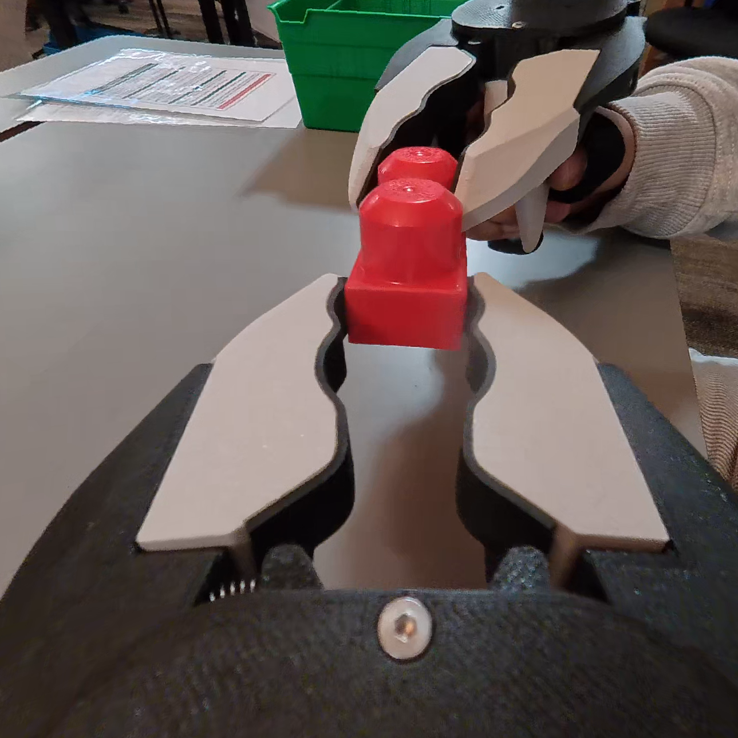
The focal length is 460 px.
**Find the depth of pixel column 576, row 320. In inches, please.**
9.9 in

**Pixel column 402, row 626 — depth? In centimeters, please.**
5.7 cm

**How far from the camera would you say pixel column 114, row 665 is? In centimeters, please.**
5.4 cm

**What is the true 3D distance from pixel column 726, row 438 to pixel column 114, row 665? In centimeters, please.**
31.6 cm

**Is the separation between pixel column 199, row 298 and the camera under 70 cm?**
yes

